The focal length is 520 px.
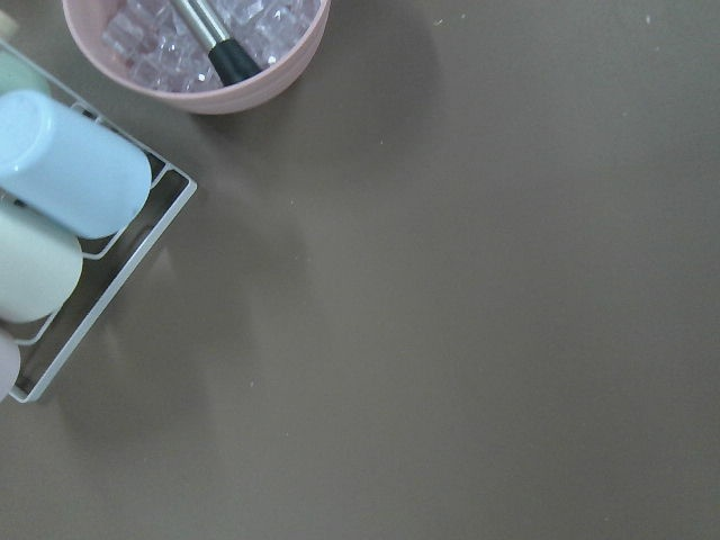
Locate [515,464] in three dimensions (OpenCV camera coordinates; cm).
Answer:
(11.8, 14.5, 39.7)

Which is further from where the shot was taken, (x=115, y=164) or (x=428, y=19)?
(x=428, y=19)

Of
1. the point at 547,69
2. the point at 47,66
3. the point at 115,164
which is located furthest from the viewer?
the point at 47,66

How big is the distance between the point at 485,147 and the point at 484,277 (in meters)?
0.109

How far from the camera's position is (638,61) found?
43.8 cm

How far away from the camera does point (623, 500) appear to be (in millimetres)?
388

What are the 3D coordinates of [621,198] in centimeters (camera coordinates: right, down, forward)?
(21.1, -6.0, 42.2)

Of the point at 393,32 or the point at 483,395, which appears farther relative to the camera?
the point at 393,32

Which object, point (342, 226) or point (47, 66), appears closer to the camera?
point (342, 226)

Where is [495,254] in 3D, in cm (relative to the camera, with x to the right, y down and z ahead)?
(10.9, -1.5, 42.2)

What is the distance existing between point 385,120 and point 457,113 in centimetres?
6.1

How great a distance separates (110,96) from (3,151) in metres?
0.198

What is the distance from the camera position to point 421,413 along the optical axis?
0.408 meters

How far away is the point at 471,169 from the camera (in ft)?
1.424

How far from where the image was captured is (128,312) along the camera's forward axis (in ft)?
1.426

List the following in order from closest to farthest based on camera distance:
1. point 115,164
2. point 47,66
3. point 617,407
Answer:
point 115,164 → point 617,407 → point 47,66

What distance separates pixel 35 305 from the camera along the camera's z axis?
340 millimetres

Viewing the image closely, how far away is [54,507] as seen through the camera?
41.5 centimetres

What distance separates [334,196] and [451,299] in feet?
0.424

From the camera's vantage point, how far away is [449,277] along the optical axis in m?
0.422

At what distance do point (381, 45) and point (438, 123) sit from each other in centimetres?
8.7

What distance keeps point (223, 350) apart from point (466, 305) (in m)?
0.199

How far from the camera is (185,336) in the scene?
16.88 inches
